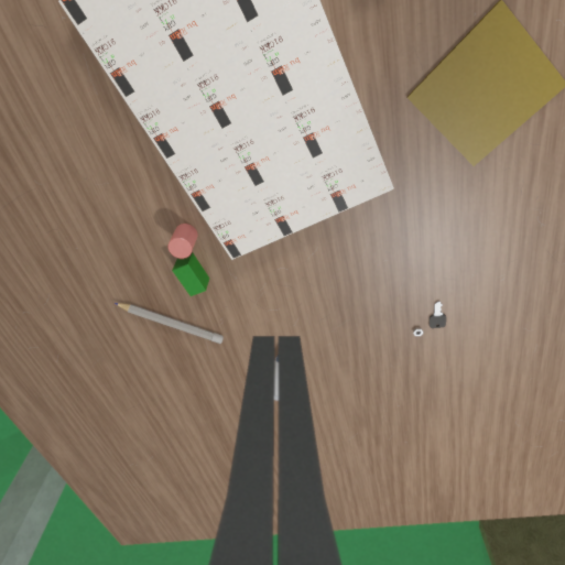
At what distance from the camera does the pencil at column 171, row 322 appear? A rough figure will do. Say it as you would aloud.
five hundred one millimetres

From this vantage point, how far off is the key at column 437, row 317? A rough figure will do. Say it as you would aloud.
four hundred ninety millimetres

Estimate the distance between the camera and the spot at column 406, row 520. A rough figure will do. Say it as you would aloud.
seven hundred forty-nine millimetres

